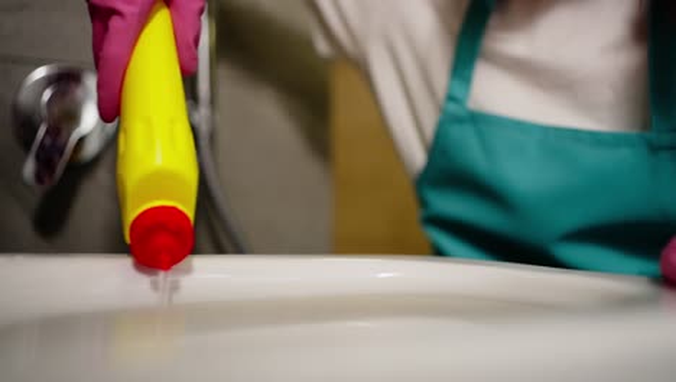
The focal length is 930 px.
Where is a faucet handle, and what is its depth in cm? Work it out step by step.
Position in the image: (58, 122)
Edge pixels: (49, 187), (65, 67)
Size in pixels = √((65 − 49)² + (187 − 67)²) = 121 px
Real size ≈ 11.6 cm
Distance = focal length × real size ÷ size in pixels = 930 × 11.6 ÷ 121 = 89.2 cm
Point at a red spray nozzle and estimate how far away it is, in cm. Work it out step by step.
Position in the image: (161, 238)
Edge pixels: (132, 255), (189, 219)
Size in pixels = √((189 − 132)² + (255 − 219)²) = 67 px
Real size ≈ 5.2 cm
Distance = focal length × real size ÷ size in pixels = 930 × 5.2 ÷ 67 = 72.2 cm
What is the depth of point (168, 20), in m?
0.76
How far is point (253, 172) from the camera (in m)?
1.10
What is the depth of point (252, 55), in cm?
108.8
